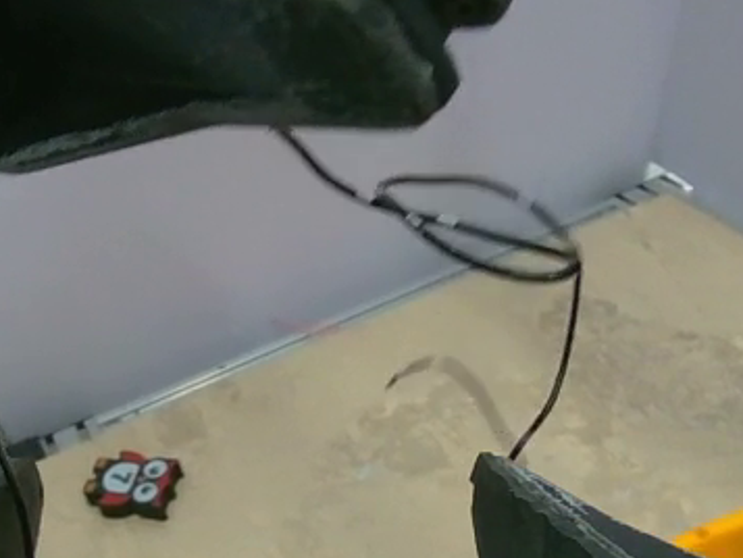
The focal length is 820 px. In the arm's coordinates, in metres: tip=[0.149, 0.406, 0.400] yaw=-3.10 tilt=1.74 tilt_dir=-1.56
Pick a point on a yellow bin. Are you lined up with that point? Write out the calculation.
Yellow bin: pixel (739, 542)
Going straight down, the gripper lands: below the picture
Gap right in the picture ≈ 0.228 m
Gap up in the picture ≈ 0.190 m
Picture right, in the arm's axes = (cos(yaw), sin(yaw)) = (cos(-3.10), sin(-3.10)) = (-0.999, -0.042)
Picture up, in the arm's axes = (-sin(yaw), cos(yaw)) = (0.042, -0.999)
Move = gap right × picture right + gap up × picture up = 0.228 × (-0.999, -0.042) + 0.190 × (0.042, -0.999) = (-0.220, -0.199) m
Target = tip + move = (0.149, 0.406) + (-0.220, -0.199) = (-0.071, 0.207) m
Distance to move = √((-0.220)² + (-0.199)²) = 0.297 m
Lined up (within 0.02 m)? 0.297 ≥ 0.02, so no
